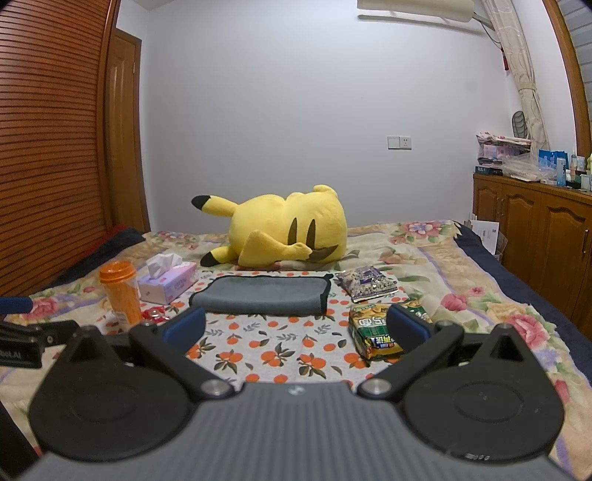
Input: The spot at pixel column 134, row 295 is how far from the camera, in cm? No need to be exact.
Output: 48 cm
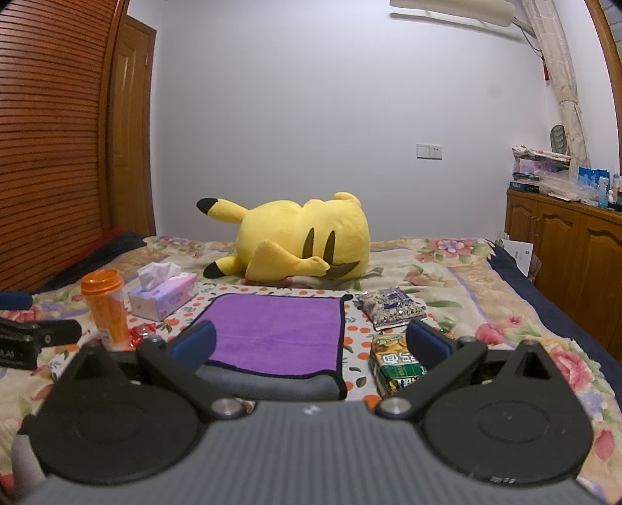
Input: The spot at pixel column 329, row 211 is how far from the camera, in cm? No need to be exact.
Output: 79 cm
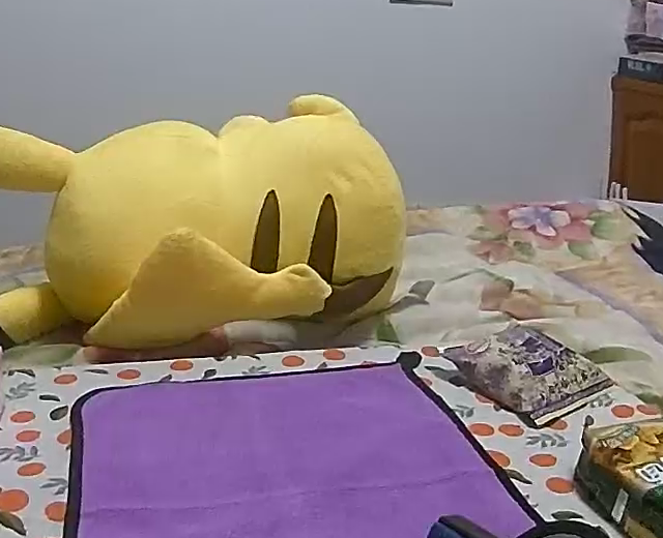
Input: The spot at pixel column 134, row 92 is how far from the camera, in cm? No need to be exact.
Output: 176 cm
